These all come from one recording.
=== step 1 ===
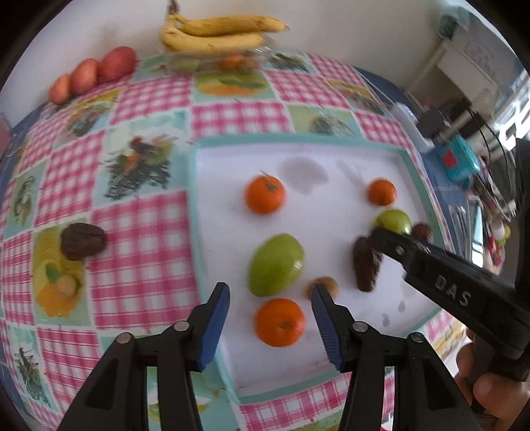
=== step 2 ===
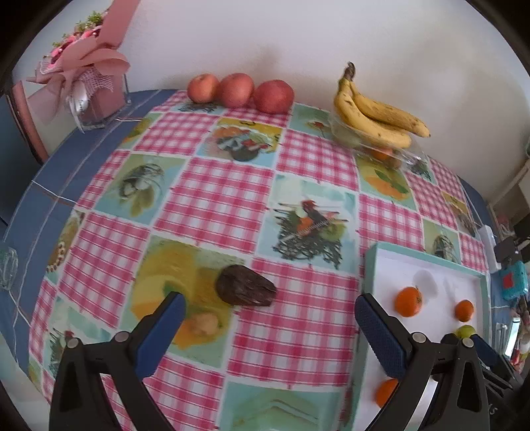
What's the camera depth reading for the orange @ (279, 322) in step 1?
roughly 134mm
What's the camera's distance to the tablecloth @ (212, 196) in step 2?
roughly 241mm
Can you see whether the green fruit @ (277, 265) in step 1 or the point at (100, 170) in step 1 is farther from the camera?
the point at (100, 170) in step 1
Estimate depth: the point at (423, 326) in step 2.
roughly 186mm
